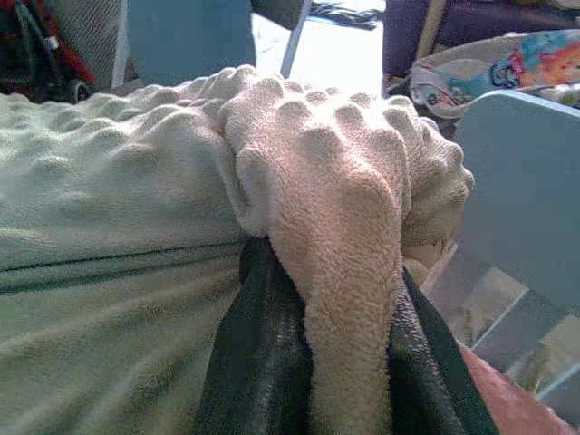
> How far into the scene is the point at (27,186), counting from the camera? Answer in a sentence.
It's 0.107 m away.
> I want to know how far the point at (304,185) is from the camera. Tell me briefly.
Approximately 0.070 m.
> I want to know how far the point at (119,187) is from the point at (27,186). Tell me briefly.
About 0.031 m apart.
> Depth to the point at (352,409), please. Tell me briefly.
0.057 m or so.
> Say the depth of the point at (406,336). Answer in a sentence.
The camera is 0.061 m from the point at (406,336).
